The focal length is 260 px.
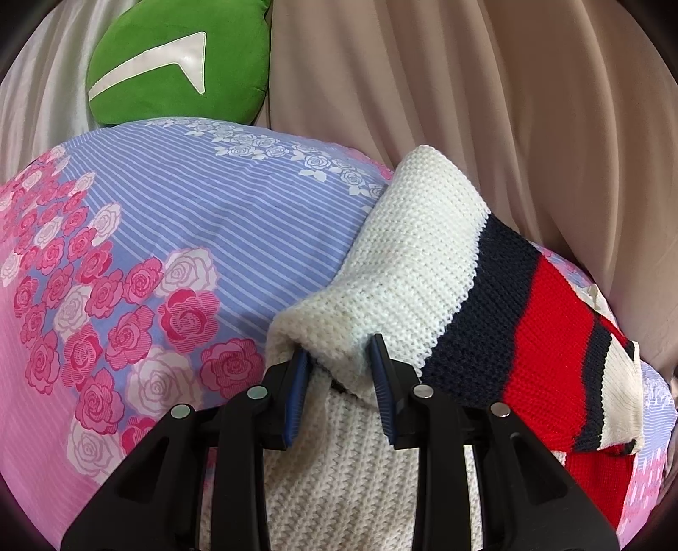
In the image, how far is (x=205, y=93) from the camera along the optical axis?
0.269 metres

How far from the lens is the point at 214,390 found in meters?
0.099

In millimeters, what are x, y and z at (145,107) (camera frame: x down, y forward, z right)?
(-240, 240, -274)

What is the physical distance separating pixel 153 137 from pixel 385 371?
11.90 inches

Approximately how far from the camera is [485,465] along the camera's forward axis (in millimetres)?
47

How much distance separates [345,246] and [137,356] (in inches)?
5.31

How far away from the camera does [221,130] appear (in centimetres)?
22.5

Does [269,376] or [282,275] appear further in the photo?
[282,275]

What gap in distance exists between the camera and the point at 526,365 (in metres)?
0.117

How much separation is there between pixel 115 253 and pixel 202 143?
0.136 metres

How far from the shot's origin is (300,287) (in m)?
0.141

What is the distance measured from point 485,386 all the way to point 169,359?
0.500 feet

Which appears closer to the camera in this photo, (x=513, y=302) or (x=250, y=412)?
(x=250, y=412)

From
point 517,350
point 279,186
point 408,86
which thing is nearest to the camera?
point 517,350

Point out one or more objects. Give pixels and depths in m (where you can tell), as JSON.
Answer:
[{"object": "green cushion", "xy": [178, 63]}, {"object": "floral bedcover", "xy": [170, 220], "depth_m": 0.144}, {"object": "knitted sweater", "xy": [423, 262], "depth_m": 0.129}]

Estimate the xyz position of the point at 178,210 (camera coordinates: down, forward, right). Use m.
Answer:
(-0.044, 0.149, -0.106)

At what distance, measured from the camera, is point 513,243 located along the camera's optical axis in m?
0.166

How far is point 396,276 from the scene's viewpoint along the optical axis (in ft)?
0.395
